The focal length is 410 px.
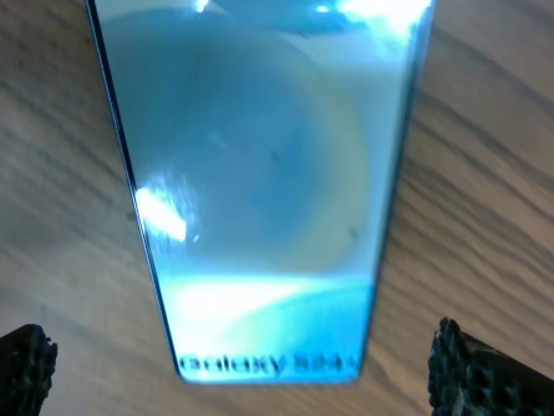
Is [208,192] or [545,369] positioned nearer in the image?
[208,192]

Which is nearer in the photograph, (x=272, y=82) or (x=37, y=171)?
(x=272, y=82)

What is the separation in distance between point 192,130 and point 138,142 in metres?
0.015

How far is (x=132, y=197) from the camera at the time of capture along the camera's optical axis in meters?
0.116

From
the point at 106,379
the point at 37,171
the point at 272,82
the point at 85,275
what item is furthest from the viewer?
the point at 106,379

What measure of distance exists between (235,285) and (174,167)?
0.156 feet

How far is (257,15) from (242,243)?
6.5 cm

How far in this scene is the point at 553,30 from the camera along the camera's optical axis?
105 millimetres

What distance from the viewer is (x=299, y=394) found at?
0.187 meters

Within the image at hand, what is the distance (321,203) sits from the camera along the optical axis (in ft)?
0.384

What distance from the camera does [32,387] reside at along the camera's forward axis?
0.085m

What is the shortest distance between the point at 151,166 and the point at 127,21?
37mm

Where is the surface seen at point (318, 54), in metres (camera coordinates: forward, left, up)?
(0.094, -0.009, 0.036)

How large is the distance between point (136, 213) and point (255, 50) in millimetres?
66

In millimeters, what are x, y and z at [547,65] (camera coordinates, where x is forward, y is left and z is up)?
(110, -70, 37)

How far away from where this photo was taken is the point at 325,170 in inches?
4.37

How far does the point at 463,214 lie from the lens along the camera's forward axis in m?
0.135

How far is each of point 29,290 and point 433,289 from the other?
5.93 inches

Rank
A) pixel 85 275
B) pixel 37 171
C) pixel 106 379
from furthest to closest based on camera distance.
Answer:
pixel 106 379
pixel 85 275
pixel 37 171

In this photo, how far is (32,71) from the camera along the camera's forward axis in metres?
0.102

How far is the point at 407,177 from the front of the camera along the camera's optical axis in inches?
4.96

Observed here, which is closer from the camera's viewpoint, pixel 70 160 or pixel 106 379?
pixel 70 160

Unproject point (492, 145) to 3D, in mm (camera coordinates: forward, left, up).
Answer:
(121, -62, 18)
